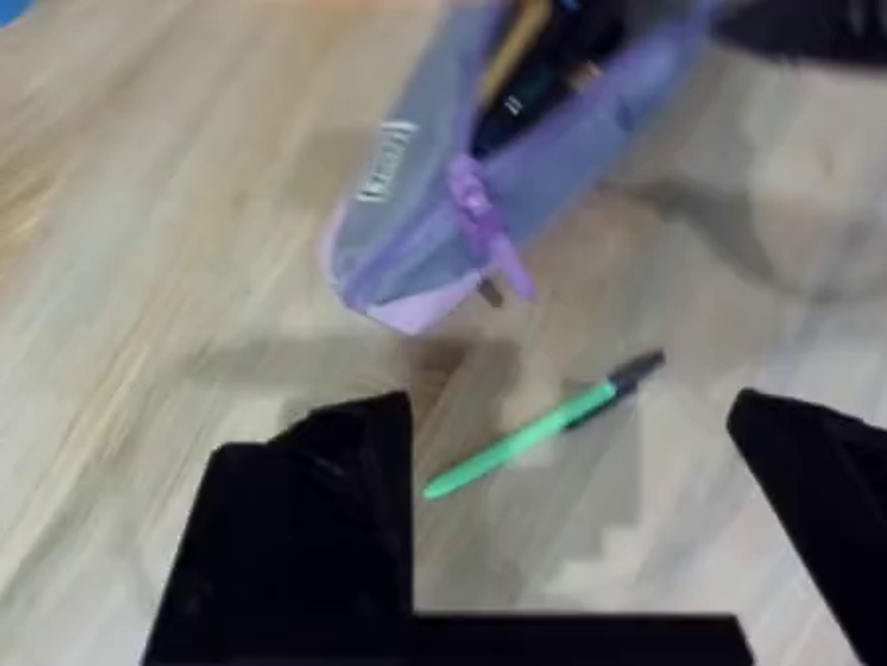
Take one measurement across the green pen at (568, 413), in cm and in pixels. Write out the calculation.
Physical span ≈ 14.6 cm
Opposite edges: (429, 497), (664, 357)
Apparent span = sqrt((664 - 429)^2 + (497 - 357)^2) = 274 px
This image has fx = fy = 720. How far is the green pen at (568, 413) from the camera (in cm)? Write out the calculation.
Depth = focal length * physical span / apparent span = 720 * 14.6 / 274 = 38.4 cm
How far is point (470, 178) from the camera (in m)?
0.290
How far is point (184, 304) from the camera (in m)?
0.380
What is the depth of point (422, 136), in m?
0.312
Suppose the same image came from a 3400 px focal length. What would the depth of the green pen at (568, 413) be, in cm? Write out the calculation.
Depth = focal length * physical span / apparent span = 3400 * 14.6 / 274 = 181.2 cm
